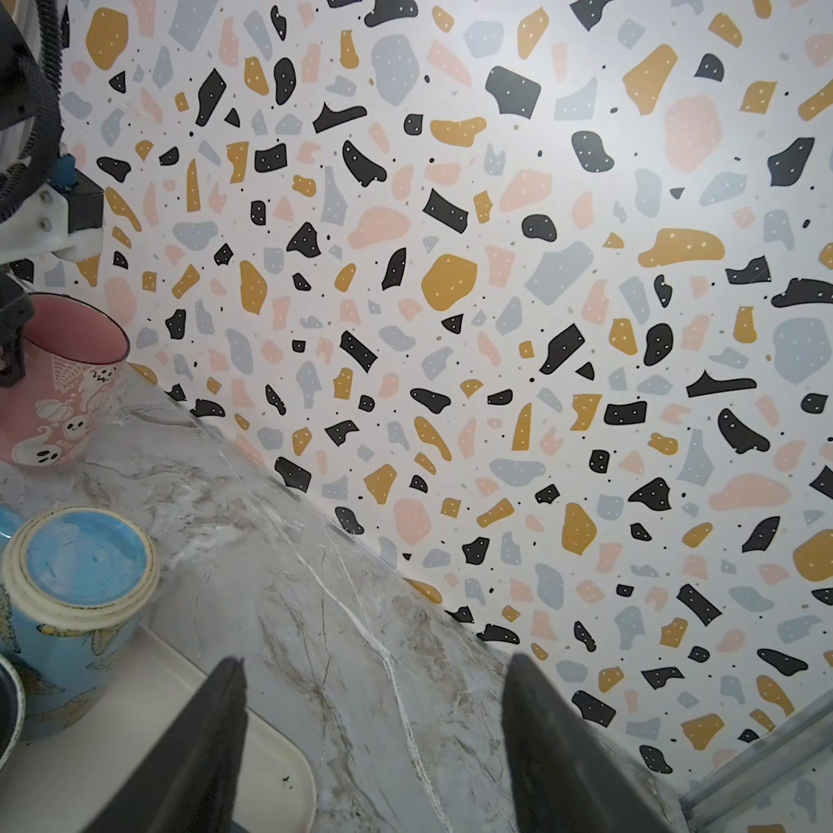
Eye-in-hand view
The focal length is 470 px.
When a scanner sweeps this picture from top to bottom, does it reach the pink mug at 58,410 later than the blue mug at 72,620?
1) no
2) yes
1
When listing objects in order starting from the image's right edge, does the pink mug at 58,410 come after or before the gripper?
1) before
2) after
2
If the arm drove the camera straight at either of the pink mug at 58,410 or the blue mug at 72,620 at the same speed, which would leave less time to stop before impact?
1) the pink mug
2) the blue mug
2
